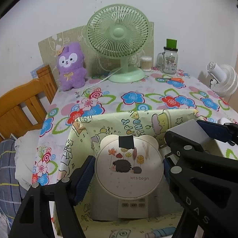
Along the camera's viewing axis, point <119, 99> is 0.36 m out.
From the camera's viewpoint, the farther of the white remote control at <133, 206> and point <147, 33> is point <147, 33>.
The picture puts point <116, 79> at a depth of 0.47 m.
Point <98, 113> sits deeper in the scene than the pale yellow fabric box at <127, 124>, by 0.16 m.
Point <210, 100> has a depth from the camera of 0.33 m.
